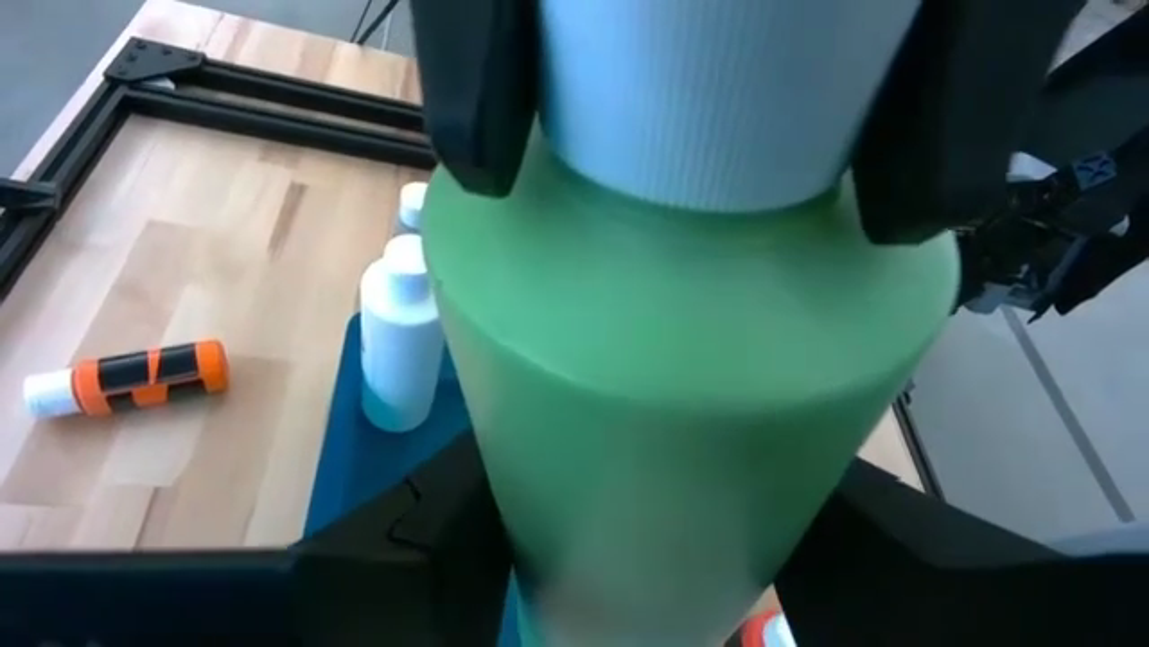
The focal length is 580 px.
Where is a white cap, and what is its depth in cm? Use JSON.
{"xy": [49, 396], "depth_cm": 33.4}
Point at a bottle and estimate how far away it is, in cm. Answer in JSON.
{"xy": [401, 329], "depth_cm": 30.8}
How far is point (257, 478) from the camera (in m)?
0.37
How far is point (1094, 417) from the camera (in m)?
2.00
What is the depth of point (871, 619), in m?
0.07
